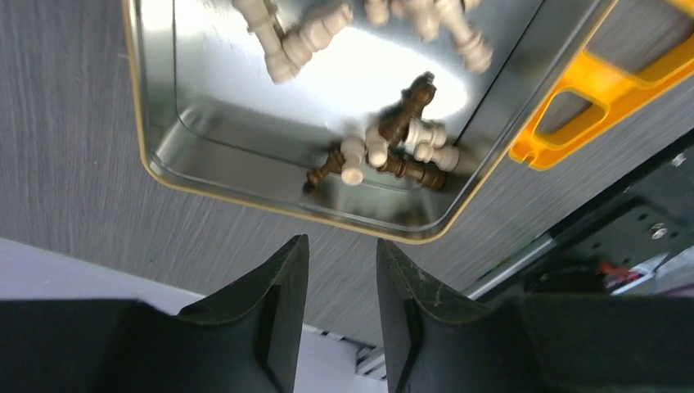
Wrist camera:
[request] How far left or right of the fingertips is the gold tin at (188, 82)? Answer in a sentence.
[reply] The horizontal offset in the image from the tool tip to the gold tin at (188, 82) is 9.2 cm to the left.
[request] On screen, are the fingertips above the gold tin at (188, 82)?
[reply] No.
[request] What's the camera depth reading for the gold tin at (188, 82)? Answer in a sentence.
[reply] In this image, the depth of the gold tin at (188, 82) is roughly 21.3 cm.
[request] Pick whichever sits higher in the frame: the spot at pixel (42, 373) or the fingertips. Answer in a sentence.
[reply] In the frame, the fingertips appear higher than the spot at pixel (42, 373).
